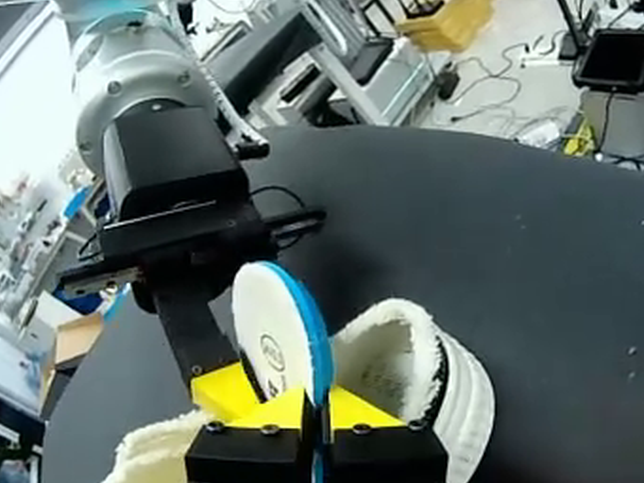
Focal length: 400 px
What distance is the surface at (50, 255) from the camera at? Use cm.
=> About 351.2 centimetres
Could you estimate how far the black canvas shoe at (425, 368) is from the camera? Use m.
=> About 0.121 metres
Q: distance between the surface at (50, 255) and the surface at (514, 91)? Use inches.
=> About 168.4 inches
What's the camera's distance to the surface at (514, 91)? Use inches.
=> About 55.9 inches
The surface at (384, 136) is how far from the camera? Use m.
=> About 0.334 metres
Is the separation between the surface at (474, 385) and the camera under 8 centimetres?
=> No
